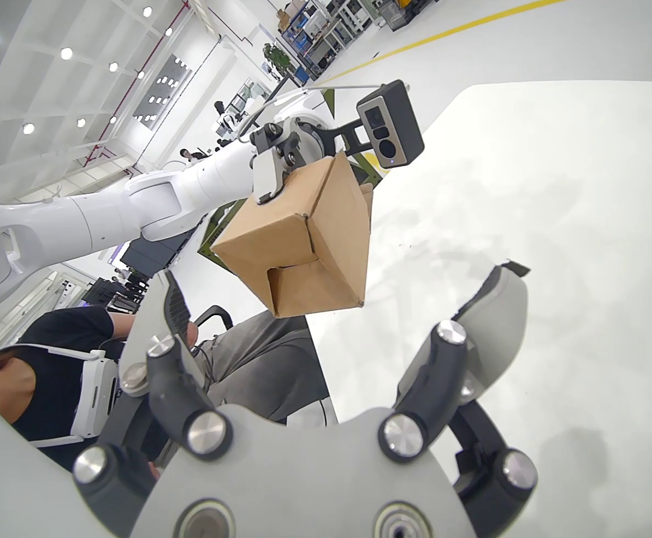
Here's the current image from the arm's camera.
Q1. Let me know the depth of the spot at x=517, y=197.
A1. 33.8 centimetres.

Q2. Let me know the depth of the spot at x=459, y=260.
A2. 36.2 centimetres.

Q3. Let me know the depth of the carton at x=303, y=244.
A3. 15.8 centimetres.

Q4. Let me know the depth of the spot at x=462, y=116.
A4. 48.5 centimetres.

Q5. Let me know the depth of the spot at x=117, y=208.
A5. 36.5 centimetres.

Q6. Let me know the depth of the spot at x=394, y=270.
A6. 44.3 centimetres.

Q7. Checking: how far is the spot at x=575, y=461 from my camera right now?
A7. Looks like 19.8 centimetres.

